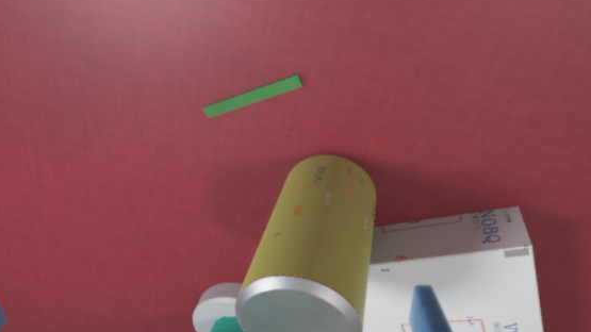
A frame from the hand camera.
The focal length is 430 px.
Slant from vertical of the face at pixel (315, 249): 0 degrees
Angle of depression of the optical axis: 56 degrees
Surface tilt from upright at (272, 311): 90 degrees
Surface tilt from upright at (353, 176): 0 degrees
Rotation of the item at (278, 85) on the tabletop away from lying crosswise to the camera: 24 degrees
